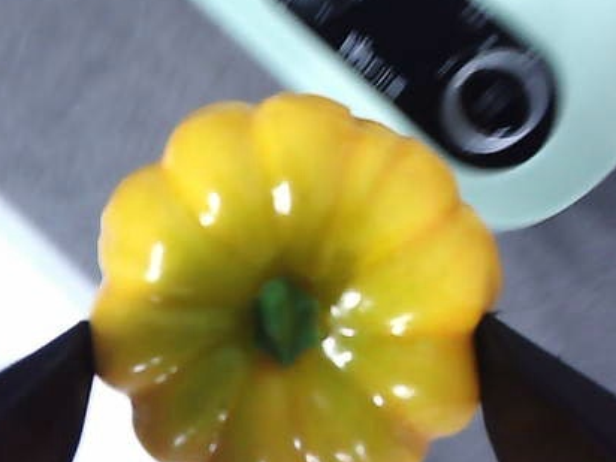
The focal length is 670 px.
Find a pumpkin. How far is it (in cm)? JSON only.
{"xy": [295, 296], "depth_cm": 11.4}
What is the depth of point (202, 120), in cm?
11.7
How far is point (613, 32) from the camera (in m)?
0.246
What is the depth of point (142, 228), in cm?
11.3
